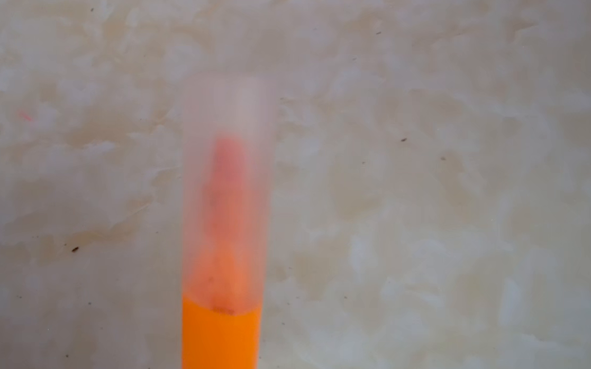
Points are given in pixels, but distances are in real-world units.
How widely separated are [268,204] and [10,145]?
0.137 metres

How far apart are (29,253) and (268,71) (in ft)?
0.515

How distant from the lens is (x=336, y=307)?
0.186 metres

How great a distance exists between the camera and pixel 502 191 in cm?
23.4

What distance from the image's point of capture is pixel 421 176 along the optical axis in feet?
0.726

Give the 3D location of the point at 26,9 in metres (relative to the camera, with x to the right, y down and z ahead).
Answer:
(-0.151, -0.094, 0.176)

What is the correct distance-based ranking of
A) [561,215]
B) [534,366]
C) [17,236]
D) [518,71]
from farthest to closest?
1. [518,71]
2. [561,215]
3. [534,366]
4. [17,236]

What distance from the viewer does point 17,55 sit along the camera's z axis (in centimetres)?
16.8

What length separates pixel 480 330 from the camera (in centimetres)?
20.7

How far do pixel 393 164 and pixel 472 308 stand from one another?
0.263 ft

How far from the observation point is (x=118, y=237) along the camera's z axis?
161mm

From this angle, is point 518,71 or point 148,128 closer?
point 148,128

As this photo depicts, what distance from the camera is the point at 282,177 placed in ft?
0.643

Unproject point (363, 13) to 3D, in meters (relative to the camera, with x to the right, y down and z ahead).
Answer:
(0.039, -0.098, 0.240)

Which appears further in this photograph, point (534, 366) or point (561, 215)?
point (561, 215)

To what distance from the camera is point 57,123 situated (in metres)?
0.166

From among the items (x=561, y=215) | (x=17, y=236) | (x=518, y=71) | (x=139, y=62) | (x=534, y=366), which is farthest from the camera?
(x=518, y=71)

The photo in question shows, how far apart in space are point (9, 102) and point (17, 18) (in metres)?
0.048

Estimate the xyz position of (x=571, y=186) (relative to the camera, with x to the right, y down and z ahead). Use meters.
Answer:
(0.153, 0.002, 0.248)

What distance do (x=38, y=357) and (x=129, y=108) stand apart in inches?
4.85

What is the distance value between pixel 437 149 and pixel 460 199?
0.028m

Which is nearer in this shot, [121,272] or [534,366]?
[121,272]

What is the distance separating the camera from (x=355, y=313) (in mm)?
189
